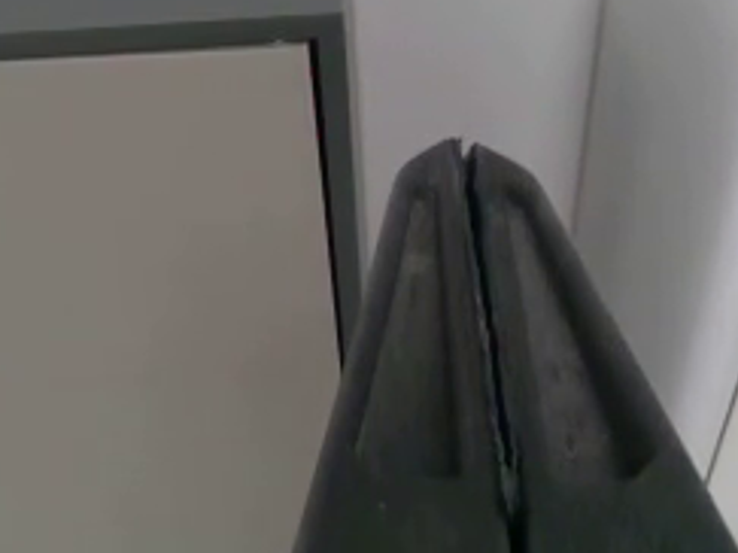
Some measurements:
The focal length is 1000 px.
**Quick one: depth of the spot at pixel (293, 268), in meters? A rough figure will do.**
0.45 meters

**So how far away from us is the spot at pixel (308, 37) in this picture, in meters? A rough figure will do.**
0.37 meters

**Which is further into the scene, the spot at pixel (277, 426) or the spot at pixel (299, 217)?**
the spot at pixel (277, 426)

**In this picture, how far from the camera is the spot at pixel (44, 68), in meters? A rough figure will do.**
0.37 meters

